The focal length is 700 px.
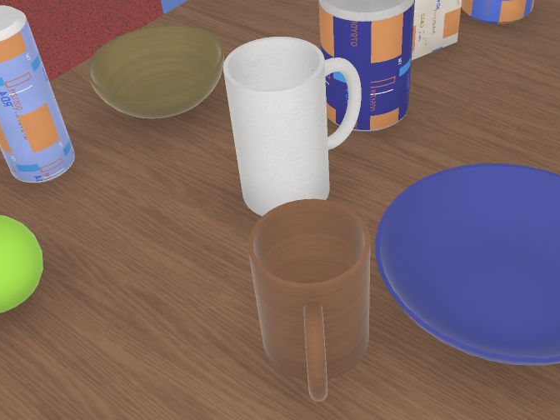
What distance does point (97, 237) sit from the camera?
52.5 cm

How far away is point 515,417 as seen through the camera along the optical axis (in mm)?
394

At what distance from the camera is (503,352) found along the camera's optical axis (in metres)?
0.411

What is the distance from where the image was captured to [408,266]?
46.2 centimetres

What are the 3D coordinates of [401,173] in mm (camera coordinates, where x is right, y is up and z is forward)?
(95, 28, 550)

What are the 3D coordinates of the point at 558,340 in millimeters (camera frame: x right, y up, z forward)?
(167, -78, 418)

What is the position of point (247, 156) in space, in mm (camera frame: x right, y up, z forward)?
(-22, 38, 492)

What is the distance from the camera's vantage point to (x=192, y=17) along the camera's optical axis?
760 millimetres

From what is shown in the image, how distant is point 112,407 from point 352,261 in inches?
6.61

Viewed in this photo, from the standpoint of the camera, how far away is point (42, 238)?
0.528 meters

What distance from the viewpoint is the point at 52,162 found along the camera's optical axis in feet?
1.853

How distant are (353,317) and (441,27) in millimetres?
370

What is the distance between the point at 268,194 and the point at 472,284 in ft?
0.509

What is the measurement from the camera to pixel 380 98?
565 mm

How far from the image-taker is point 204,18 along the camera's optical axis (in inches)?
29.75
